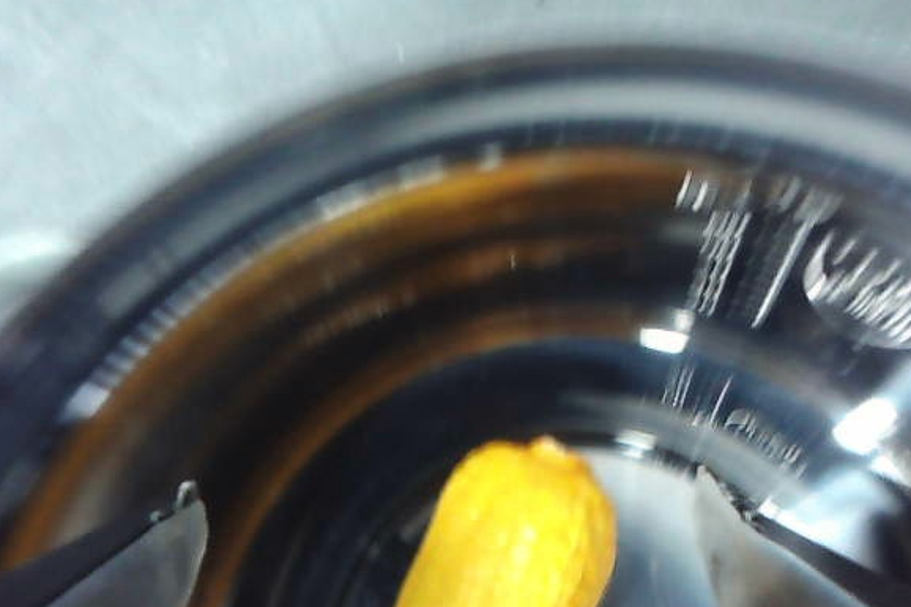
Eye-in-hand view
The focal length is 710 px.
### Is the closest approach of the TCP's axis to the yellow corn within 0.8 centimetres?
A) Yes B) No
B) No

